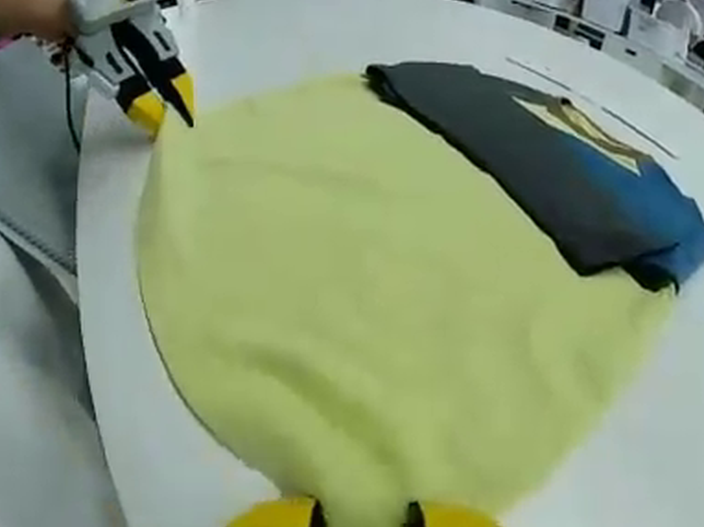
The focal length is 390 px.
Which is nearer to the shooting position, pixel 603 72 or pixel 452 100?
pixel 452 100

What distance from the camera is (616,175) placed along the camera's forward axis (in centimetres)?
25.8

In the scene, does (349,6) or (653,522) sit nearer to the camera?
(653,522)

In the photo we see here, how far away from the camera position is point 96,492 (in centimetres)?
14.7

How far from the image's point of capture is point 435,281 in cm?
17.6

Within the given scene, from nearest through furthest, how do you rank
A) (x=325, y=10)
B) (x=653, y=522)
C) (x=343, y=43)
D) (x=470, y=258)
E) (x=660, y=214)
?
(x=653, y=522) < (x=470, y=258) < (x=660, y=214) < (x=343, y=43) < (x=325, y=10)

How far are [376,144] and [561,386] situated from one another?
19.5cm

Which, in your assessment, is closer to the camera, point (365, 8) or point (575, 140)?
point (575, 140)

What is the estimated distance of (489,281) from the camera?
0.17 meters

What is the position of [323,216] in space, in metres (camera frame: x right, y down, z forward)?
(-0.015, -0.025, 0.208)

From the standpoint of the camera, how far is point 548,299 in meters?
0.17

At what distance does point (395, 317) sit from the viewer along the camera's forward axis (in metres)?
0.16

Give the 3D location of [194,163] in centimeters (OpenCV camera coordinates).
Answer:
(-11.2, -7.4, 25.6)

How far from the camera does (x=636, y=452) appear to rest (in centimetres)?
11.2

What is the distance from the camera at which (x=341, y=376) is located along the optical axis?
0.14 m

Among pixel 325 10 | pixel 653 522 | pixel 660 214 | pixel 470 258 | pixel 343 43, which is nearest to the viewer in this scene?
pixel 653 522

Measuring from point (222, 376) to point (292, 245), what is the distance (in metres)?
0.08

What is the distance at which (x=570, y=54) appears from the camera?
24.41 inches

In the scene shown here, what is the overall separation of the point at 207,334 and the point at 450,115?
0.25m

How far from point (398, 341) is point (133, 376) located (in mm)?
115

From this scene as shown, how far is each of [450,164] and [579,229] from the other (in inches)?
3.64

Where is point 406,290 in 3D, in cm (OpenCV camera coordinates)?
(2.4, 1.2, 17.2)

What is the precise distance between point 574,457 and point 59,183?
391 millimetres
